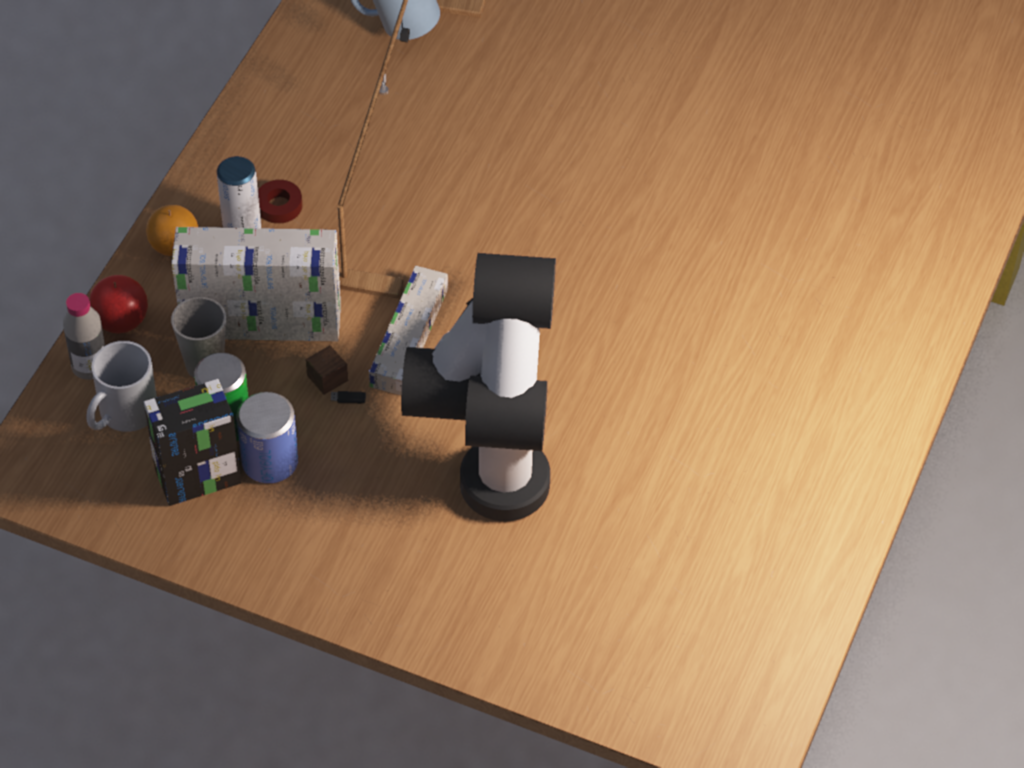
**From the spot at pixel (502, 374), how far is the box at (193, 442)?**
0.41 m

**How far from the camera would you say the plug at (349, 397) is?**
3.60 m

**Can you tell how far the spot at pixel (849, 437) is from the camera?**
3.58 m

